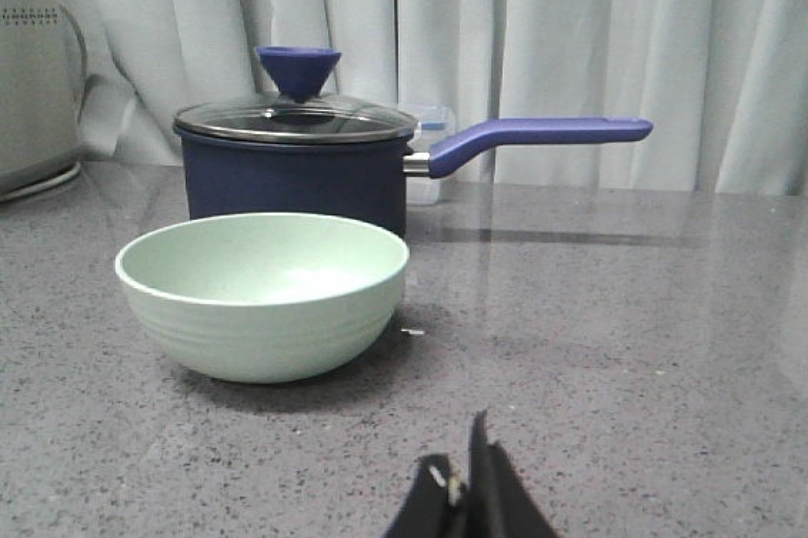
To center on the green bowl near [311, 280], the arm must translate left.
The along-axis distance from the fingertips to the green bowl near [311, 280] works out to 11.1 inches.
